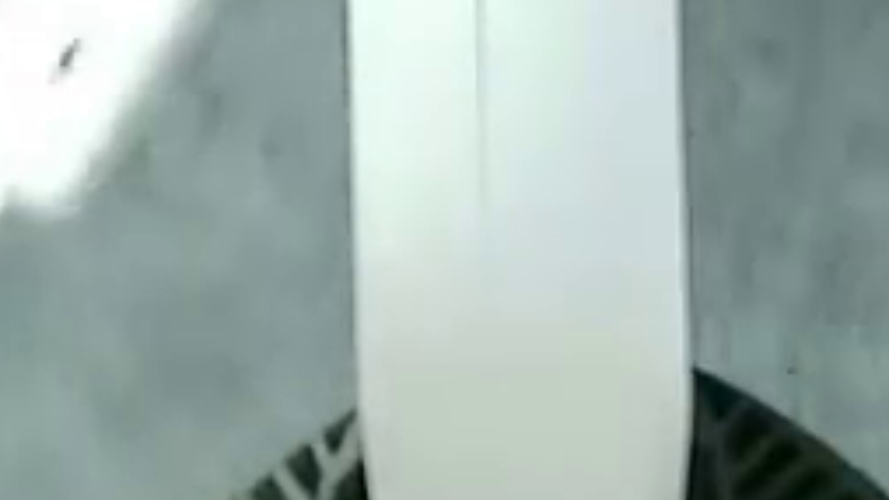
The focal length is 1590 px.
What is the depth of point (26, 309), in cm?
18.5
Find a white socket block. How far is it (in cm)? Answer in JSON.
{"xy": [519, 187], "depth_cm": 9.9}
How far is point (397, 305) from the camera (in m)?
0.10
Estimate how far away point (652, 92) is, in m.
0.10
